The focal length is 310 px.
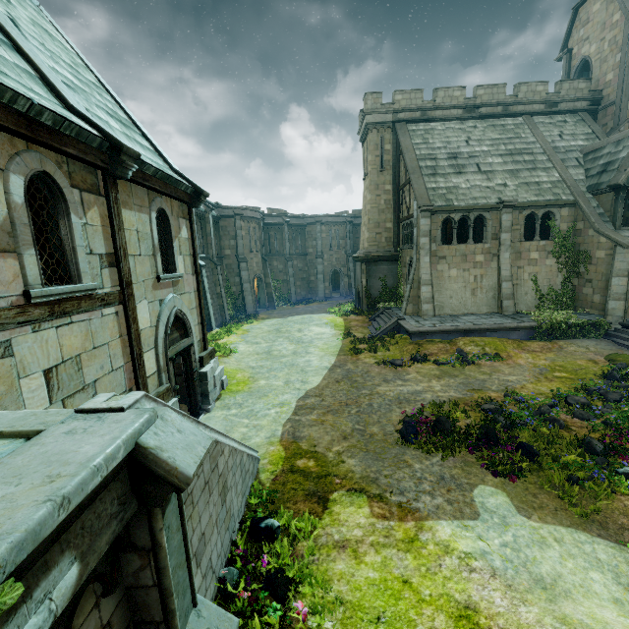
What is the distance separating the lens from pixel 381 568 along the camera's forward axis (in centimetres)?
527

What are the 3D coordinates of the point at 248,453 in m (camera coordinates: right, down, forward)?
(-1.51, 3.17, 7.17)

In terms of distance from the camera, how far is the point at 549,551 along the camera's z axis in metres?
5.52

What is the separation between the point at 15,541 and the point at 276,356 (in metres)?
15.5

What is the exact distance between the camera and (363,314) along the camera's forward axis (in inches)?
958

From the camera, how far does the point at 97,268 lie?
637 centimetres

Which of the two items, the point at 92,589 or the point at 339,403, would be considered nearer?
the point at 92,589

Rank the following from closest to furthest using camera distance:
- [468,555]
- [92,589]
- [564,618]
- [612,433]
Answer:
[92,589], [564,618], [468,555], [612,433]

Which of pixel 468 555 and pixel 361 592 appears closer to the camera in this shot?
pixel 361 592

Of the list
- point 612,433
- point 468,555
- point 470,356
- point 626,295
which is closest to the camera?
point 468,555

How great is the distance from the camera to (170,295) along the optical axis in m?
9.31

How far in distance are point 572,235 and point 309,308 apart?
72.2 ft

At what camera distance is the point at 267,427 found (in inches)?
390

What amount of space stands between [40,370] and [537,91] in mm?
32378

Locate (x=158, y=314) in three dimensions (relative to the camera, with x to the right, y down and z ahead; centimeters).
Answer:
(-428, -1, 864)

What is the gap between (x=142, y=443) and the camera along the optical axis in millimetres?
2746

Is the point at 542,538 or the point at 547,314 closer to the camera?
the point at 542,538

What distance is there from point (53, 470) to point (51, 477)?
3.4 inches

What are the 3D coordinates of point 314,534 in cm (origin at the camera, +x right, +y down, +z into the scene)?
(1, 397, 569)

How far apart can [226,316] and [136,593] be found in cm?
2478

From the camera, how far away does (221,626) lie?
3660 mm

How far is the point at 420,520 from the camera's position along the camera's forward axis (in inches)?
243

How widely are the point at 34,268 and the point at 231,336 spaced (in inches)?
622
